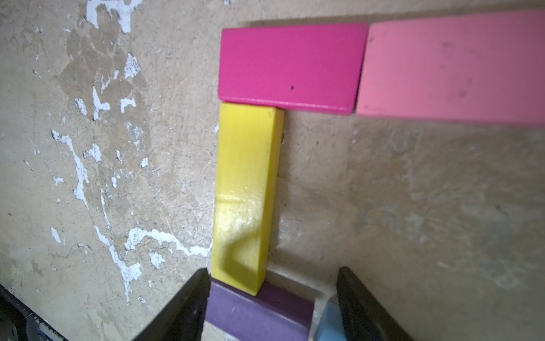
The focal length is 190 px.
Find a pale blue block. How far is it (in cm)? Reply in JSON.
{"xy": [333, 328], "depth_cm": 9.0}
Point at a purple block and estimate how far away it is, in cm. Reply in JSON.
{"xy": [273, 316], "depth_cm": 9.7}
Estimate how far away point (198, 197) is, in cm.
12.2
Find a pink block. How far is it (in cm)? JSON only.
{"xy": [460, 69], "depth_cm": 5.9}
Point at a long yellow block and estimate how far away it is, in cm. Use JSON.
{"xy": [250, 124], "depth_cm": 8.7}
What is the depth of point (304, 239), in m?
0.101
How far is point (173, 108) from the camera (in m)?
0.119
